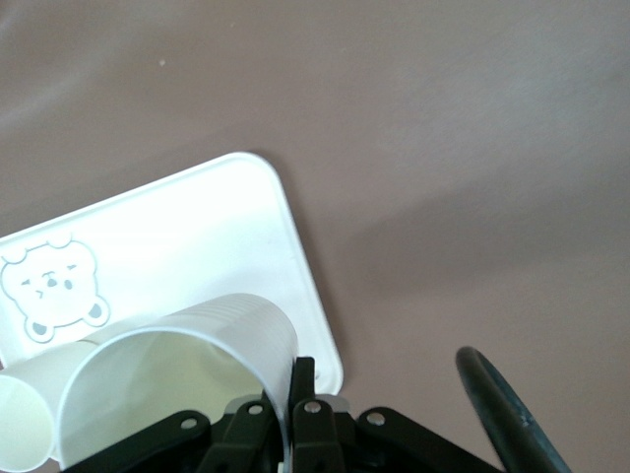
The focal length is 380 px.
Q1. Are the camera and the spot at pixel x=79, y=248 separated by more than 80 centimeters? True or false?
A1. False

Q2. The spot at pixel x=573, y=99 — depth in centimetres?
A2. 26.9 centimeters

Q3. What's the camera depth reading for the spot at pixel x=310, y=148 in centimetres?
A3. 29.9 centimeters

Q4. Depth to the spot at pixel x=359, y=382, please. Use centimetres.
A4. 32.3 centimeters

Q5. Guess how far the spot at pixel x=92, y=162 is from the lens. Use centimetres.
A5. 32.5 centimeters

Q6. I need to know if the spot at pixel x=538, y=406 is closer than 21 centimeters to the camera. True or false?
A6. False

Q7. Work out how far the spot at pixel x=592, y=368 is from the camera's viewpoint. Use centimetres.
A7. 29.5 centimeters

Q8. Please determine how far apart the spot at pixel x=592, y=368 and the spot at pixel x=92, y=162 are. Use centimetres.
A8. 44.3 centimeters

